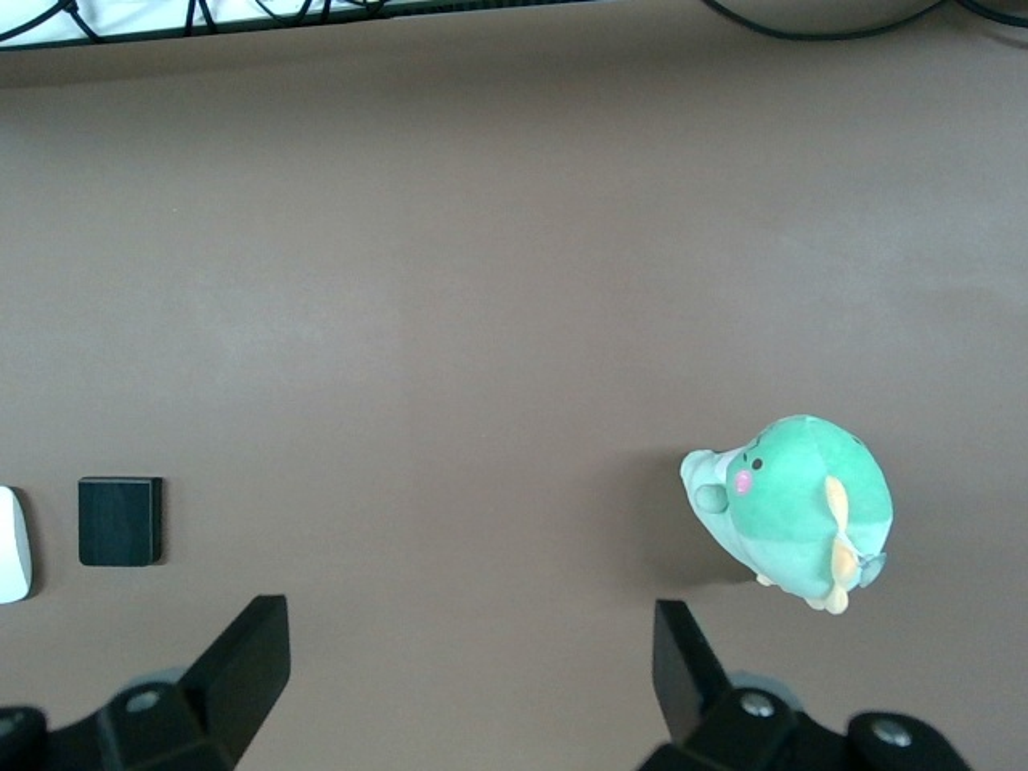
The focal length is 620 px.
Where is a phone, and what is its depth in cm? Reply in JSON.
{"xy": [121, 521], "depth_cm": 58.5}
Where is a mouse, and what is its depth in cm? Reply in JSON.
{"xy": [13, 543], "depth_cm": 58.6}
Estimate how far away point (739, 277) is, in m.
0.575
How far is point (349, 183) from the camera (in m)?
0.590
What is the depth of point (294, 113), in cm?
59.2
